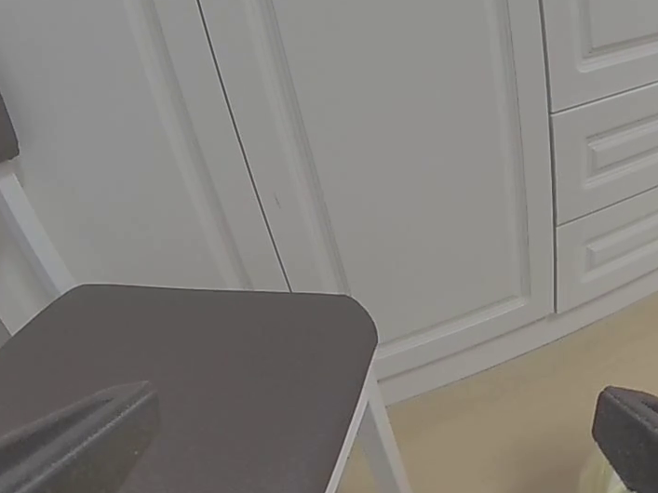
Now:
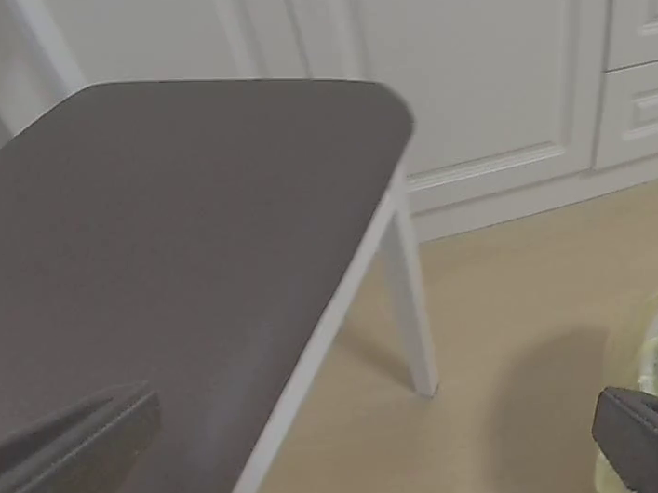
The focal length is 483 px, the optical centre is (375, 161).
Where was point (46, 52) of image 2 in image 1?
[35, 253]
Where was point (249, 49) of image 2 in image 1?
[225, 243]
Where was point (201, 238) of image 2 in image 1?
[201, 458]
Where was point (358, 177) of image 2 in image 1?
[332, 395]
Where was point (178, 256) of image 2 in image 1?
[182, 475]
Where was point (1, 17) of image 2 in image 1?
out of view
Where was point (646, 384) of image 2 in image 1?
out of view
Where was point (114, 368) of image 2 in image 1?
out of view
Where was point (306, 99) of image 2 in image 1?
[281, 313]
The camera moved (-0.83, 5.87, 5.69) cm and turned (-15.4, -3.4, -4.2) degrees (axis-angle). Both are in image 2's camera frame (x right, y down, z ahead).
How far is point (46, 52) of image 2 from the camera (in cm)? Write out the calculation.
Match in image 1: (35, 253)
Lens distortion: too large to triangulate
Depth ≈ 43.3 cm
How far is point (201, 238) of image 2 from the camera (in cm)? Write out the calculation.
Match in image 1: (201, 458)
Lens distortion: too large to triangulate
Depth ≈ 24.8 cm
